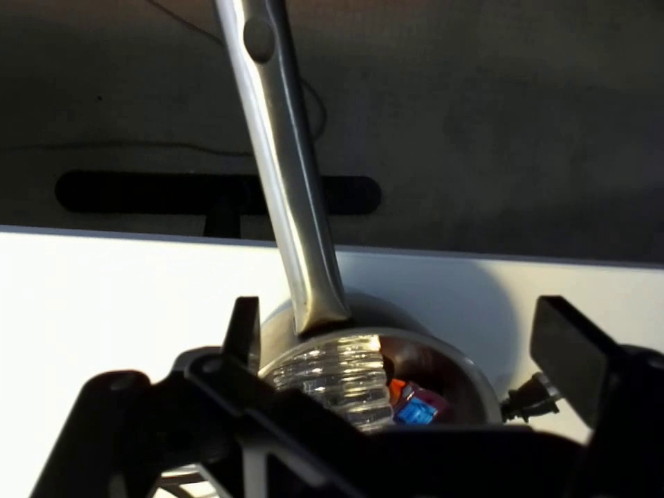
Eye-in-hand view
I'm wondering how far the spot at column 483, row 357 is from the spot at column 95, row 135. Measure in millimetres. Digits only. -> 875
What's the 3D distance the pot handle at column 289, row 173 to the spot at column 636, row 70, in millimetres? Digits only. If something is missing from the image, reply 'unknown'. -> 1184
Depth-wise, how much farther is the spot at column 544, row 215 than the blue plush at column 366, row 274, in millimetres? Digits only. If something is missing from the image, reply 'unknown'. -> unknown
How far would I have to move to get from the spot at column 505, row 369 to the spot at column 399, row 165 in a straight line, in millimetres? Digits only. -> 767
